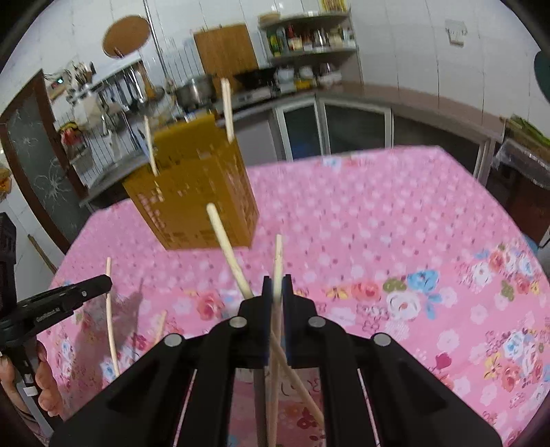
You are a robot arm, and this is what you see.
Work out whether the point at [407, 334] or the point at [201, 303] is the more distant one.
The point at [201, 303].

How far back from the lens is the point at [409, 113] in inches? Spell it out.
Twenty-seven inches.

How far away from the viewer does the point at [248, 161] sit in inches? Spell it out.
Forty-nine inches.

Compute the depth of the point at [295, 145] in camera coordinates. Give it in inches. Spell it out.
Fifty-one inches.

Farther one, the point at [249, 116] or the point at [397, 194]?
The point at [249, 116].

Estimate the real-world distance between the point at [409, 113] and the point at [248, 161]. Give it in inches. Spell it out.
Thirty-seven inches.

What's the as-the-crow-flies distance from the point at [407, 334] to the point at [201, 303] in inches? Spell it out.
Nine inches.

